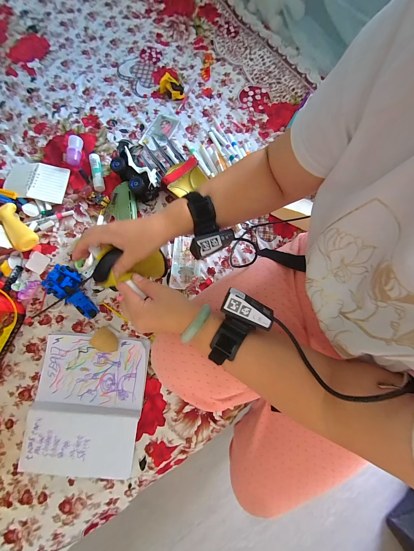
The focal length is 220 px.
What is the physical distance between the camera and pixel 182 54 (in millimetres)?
699

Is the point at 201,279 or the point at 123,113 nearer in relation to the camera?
the point at 201,279

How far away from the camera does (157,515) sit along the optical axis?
74.3cm

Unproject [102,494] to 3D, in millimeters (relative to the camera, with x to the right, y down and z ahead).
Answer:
(-202, 419, 412)

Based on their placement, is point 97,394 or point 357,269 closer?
point 357,269

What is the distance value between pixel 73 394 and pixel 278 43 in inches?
46.90

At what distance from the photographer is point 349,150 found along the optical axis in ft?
0.696

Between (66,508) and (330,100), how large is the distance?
731 mm

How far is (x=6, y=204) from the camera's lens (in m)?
0.483

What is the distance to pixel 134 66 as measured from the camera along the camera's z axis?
2.152 ft

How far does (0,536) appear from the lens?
373 millimetres

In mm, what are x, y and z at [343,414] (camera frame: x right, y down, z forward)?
(142, 147, 242)

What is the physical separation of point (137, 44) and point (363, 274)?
3.120 feet

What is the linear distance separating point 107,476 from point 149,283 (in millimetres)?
404

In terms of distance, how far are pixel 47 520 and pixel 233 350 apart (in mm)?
485

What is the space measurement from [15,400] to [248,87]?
101.3cm

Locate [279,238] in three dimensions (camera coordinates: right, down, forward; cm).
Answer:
(18.1, -9.4, 57.1)

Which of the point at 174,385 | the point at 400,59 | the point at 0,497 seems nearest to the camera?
the point at 400,59

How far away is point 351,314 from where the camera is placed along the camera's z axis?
0.884 ft

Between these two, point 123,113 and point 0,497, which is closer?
point 0,497

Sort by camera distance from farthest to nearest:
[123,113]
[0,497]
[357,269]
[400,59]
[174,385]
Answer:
[123,113] > [0,497] > [174,385] > [357,269] > [400,59]

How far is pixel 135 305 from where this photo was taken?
295 mm

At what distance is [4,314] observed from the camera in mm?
392
